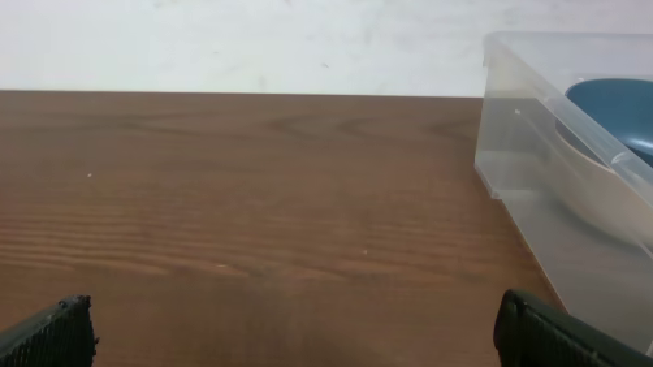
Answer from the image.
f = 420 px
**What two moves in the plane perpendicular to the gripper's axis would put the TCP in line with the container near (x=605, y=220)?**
18.7 cm right, 6.4 cm down.

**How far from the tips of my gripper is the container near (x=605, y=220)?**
About 23.9 cm.

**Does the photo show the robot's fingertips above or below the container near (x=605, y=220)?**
Below.

